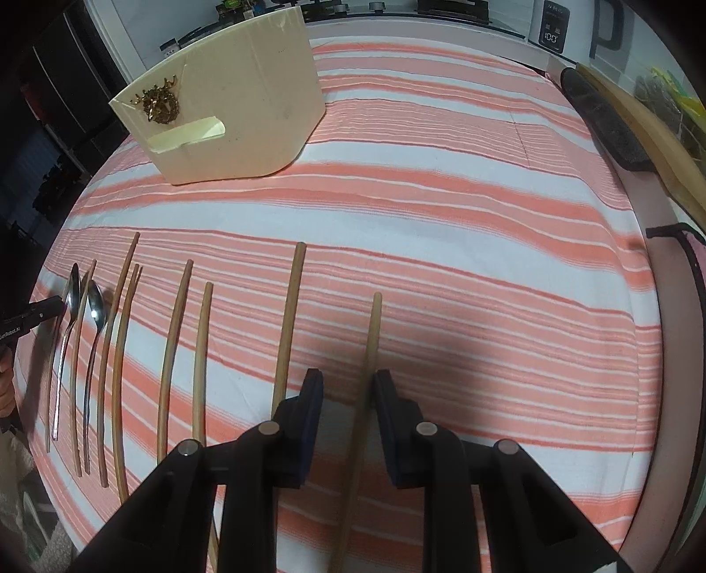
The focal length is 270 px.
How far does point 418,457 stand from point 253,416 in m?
0.094

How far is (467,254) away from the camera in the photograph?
144mm

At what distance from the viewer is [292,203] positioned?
6.94 inches

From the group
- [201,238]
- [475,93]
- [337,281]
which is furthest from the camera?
[475,93]

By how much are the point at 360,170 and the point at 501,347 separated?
15.0 cm

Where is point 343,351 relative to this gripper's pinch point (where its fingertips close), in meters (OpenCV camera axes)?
(-0.004, -0.013, 0.006)

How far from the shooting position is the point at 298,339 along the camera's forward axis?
0.461 feet

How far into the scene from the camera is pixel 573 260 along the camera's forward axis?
0.129 m

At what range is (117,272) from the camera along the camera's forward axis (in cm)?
18.8

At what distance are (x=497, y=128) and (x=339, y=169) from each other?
0.158 meters

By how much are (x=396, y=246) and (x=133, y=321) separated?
20.1cm

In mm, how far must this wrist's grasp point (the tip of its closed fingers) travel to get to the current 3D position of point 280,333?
46

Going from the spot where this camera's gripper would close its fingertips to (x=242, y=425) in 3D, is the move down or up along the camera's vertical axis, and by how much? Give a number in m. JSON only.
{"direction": "down", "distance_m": 0.028}

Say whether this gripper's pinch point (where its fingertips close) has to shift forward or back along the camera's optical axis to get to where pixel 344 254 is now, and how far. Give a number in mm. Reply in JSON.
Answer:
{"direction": "forward", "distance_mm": 26}

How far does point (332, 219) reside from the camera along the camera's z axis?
0.545 ft

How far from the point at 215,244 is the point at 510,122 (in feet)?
0.952

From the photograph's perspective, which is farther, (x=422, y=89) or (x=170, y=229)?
(x=422, y=89)

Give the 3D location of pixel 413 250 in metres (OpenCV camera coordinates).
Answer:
(0.037, -0.031, 0.150)

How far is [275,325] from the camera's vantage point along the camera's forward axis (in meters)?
0.146

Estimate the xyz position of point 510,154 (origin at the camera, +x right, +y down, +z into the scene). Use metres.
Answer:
(0.133, -0.124, 0.169)

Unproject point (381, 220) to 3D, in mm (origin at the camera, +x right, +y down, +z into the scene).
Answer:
(20, -52, 161)

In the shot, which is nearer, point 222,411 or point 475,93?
point 222,411

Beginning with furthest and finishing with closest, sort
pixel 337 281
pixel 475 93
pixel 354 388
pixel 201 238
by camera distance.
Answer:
pixel 475 93
pixel 201 238
pixel 337 281
pixel 354 388

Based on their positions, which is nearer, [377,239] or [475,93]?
[377,239]

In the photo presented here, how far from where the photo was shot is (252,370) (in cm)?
13.8

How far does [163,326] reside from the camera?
0.157 meters

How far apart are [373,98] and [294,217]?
17.8 cm
